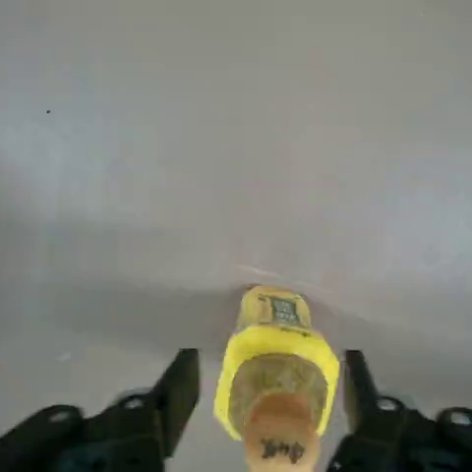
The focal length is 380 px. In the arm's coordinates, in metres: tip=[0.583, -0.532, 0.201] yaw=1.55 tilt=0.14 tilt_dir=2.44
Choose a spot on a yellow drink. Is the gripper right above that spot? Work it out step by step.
Yellow drink: pixel (275, 358)
Where the gripper would land: (271, 355)
Offset right in the picture ~ 0.001 m
Offset up in the picture ~ -0.002 m
Picture right, in the arm's axes = (cos(yaw), sin(yaw)) = (cos(1.55), sin(1.55)) = (0.021, 1.000)
Picture up, in the arm's axes = (-sin(yaw), cos(yaw)) = (-1.000, 0.021)
Move = offset right * picture right + offset up * picture up = 0.001 * (0.021, 1.000) + (-0.002) * (-1.000, 0.021) = (0.002, 0.001) m
Target = tip + move = (0.583, -0.532) + (0.002, 0.001) = (0.585, -0.531) m
Length of the move = sqrt(0.002**2 + 0.001**2) = 0.002 m
Lined up (within 0.02 m)? 0.002 < 0.02, so yes
